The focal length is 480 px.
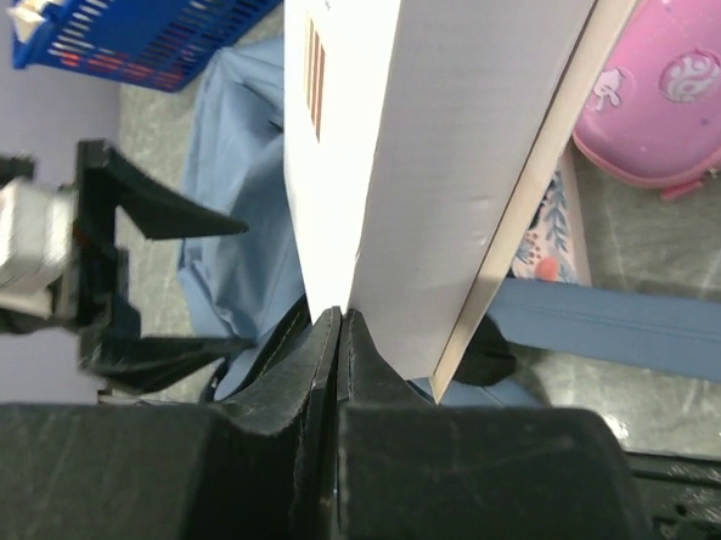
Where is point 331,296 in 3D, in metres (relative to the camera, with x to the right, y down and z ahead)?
(-0.010, 0.009, 0.157)

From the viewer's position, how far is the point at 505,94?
92mm

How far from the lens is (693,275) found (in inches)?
11.32

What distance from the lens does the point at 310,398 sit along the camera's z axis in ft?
0.266

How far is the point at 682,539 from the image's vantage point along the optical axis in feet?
0.612

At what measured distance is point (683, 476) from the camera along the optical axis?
0.282 meters

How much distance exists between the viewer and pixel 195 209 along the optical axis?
33.2 cm

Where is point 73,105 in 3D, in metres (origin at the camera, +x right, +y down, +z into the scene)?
(-0.519, -0.298, 0.850)

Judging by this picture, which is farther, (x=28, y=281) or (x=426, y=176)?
(x=28, y=281)

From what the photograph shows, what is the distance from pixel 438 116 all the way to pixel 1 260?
196mm

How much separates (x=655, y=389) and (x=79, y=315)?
34.5cm

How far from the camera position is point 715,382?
0.910ft

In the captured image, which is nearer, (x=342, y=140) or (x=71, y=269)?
(x=342, y=140)

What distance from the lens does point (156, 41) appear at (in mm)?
594

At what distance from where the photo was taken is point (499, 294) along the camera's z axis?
13.07 inches

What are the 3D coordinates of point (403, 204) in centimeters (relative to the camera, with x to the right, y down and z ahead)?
(1.0, -1.5, 10.8)

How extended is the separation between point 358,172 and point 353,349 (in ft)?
0.131

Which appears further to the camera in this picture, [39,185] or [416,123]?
[39,185]

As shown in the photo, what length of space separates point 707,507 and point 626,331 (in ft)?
0.342

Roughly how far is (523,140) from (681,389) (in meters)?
0.266

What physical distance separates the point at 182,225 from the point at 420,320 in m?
0.251

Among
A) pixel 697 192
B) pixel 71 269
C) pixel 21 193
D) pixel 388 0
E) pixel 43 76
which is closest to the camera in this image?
pixel 388 0

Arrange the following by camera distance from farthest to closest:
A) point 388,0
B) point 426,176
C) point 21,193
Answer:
point 21,193
point 426,176
point 388,0
